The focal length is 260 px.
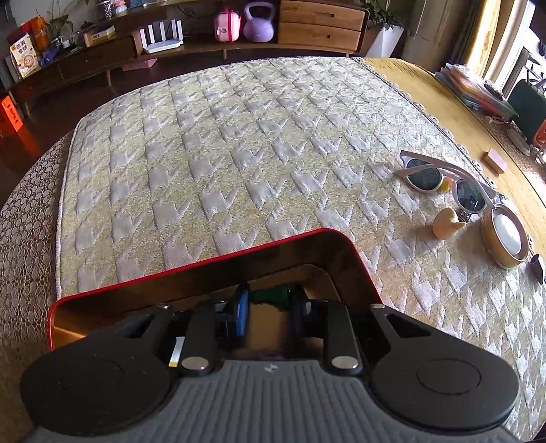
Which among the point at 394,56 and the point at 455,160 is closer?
the point at 455,160

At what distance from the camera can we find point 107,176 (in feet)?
0.748

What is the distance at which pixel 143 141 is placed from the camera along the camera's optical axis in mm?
253

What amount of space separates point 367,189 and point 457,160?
17.9cm

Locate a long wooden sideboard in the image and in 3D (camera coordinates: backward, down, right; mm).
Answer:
(205, 37), at (-1226, -1174, -401)

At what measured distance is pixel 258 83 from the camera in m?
0.326

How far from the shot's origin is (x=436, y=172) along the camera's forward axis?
22.7 centimetres

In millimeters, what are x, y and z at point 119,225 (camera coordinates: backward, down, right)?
(-200, -2, -134)

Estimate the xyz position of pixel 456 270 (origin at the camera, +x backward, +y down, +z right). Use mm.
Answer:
(-191, 40, 175)

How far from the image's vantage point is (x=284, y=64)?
0.366 meters

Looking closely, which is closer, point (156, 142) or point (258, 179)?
point (258, 179)

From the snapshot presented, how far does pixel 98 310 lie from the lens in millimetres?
124

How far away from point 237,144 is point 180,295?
16.8 centimetres

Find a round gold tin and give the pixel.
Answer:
(505, 239)

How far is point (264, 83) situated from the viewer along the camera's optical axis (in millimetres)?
328

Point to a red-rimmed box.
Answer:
(212, 262)

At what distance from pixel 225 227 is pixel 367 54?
1.653 meters

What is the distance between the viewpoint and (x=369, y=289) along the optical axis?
122mm

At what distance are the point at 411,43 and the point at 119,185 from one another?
185.7 centimetres

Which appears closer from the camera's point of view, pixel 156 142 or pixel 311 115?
pixel 156 142
